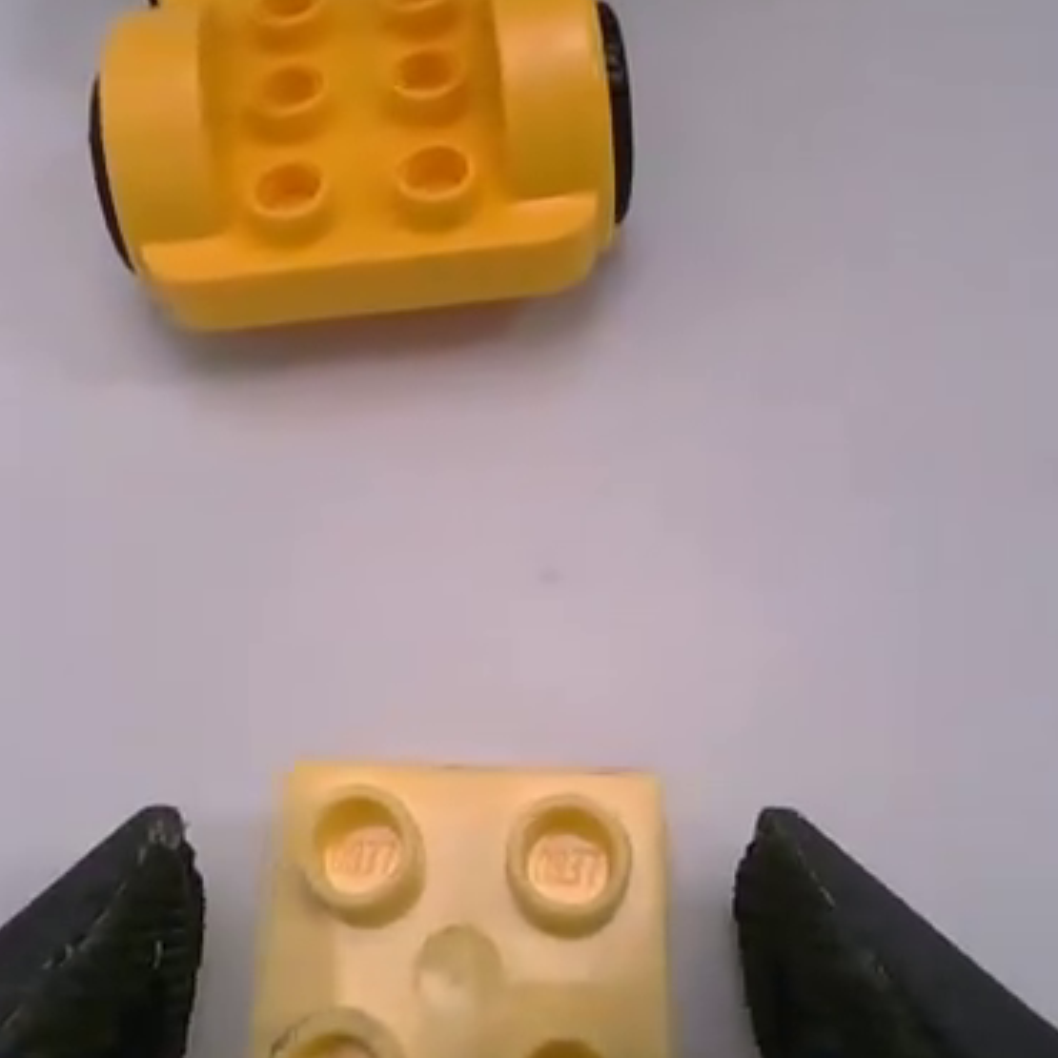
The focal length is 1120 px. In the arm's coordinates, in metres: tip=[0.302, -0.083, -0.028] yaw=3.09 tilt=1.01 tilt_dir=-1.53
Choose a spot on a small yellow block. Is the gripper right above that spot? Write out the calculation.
Small yellow block: pixel (464, 979)
Going straight down, the gripper lands at: (461, 867)
Offset right in the image ≈ 0.002 m
Offset up in the image ≈ -0.010 m
Image right, in the arm's axes = (cos(yaw), sin(yaw)) = (cos(3.09), sin(3.09)) = (-0.999, 0.052)
Image up, in the arm's axes = (-sin(yaw), cos(yaw)) = (-0.052, -0.999)
Move = offset right × image right + offset up × image up = 0.002 × (-0.999, 0.052) + (-0.010) × (-0.052, -0.999) = (-0.001, 0.010) m
Goal = tip + move = (0.302, -0.083) + (-0.001, 0.010) = (0.301, -0.073) m
Distance to move = √((-0.001)² + 0.010²) = 0.010 m
Lined up (within 0.02 m)? 0.010 < 0.02, so yes
